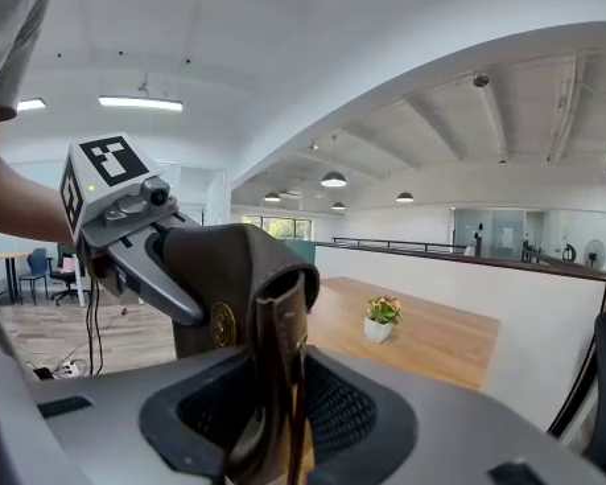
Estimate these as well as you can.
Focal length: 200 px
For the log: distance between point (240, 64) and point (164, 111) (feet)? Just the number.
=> 5.4
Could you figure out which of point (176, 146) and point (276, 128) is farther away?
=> point (176, 146)
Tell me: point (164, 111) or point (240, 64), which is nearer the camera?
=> point (240, 64)
